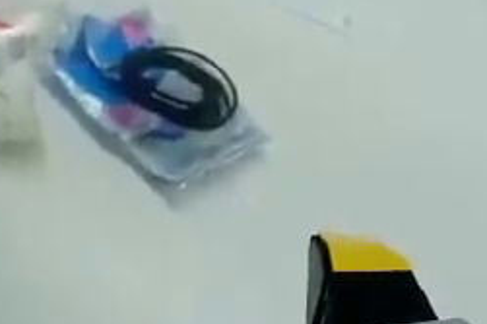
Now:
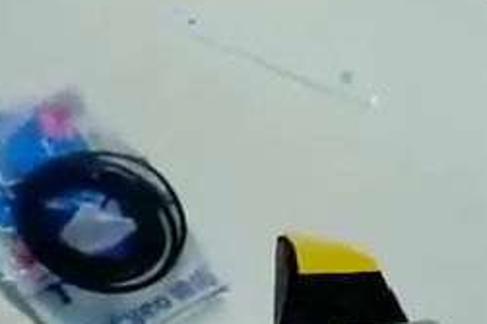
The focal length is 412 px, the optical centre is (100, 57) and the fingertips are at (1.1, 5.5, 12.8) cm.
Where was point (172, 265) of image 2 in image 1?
[228, 121]
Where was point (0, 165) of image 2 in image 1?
[98, 55]
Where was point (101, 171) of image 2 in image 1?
[175, 59]
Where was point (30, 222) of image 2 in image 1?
[129, 85]
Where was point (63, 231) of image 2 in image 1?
[152, 93]
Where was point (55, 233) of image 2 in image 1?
[147, 93]
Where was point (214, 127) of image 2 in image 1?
[250, 44]
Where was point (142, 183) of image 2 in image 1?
[204, 70]
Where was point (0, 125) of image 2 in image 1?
[97, 26]
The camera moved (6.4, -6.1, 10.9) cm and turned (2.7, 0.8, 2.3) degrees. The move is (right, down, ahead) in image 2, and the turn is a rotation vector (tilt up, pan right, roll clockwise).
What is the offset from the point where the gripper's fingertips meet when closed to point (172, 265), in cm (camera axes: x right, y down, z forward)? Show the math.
In image 1: (228, 121)
Lens distortion: too large to triangulate
Depth: about 21.2 cm
Right of the camera: about 4.1 cm
Down from the camera: about 12.0 cm
From the fingertips = (right, down, depth) - fingertips = (4.1, 12.0, 21.2) - (1.1, 5.5, 12.8) = (3.0, 6.5, 8.4) cm
Between the fingers? no
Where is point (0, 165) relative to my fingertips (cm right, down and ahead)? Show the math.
In image 1: (98, 55)
Lens distortion: small
Corrected for the turn = (98, 55) rotated by (-2.7, -0.8, -2.3) degrees = (93, 75)
Disparity in x = 93 - 0 = 93 px
Pixels from centre = 93 - 100 = -7 px
Depth = (focal length * move right - pixels from centre * move ahead) / disparity = (412 * 6.4 - (-7) * 10.9) / 93 = (2636.8 - (-76.3)) / 93 = 2713.1 / 93 = 29.2 cm
Right of the camera: about -7.4 cm
Down from the camera: about 8.1 cm
From the fingertips = (right, down, depth) - fingertips = (-7.4, 8.1, 29.2) - (1.1, 5.5, 12.8) = (-8.5, 2.6, 16.4) cm
Between the fingers? no
